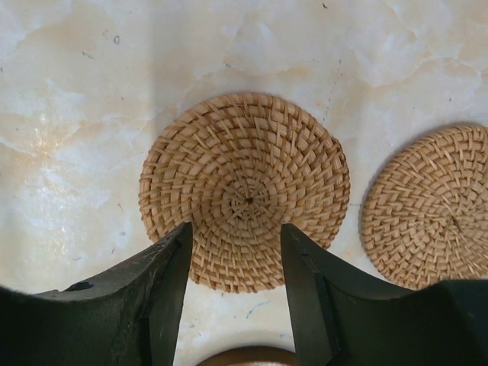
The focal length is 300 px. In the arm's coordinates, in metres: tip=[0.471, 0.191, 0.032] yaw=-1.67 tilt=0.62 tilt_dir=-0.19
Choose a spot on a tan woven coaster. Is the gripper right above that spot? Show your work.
Tan woven coaster: at (245, 183)
Spot straight below the gripper: (235, 221)
Gap right in the image ≈ 0.005 m
Gap up in the image ≈ 0.021 m
Image right, in the arm's axes = (cos(yaw), sin(yaw)) = (cos(-1.67), sin(-1.67)) = (-0.099, -0.995)
Image up, in the arm's axes = (-sin(yaw), cos(yaw)) = (0.995, -0.099)
Move = gap right * image right + gap up * image up = 0.005 * (-0.099, -0.995) + 0.021 * (0.995, -0.099) = (0.020, -0.007) m
Target = tip + move = (0.471, 0.191) + (0.020, -0.007) = (0.491, 0.184) m
Distance to move = sqrt(0.020^2 + (-0.007)^2) = 0.021 m
Lined up (within 0.02 m)? 0.021 >= 0.02, so no
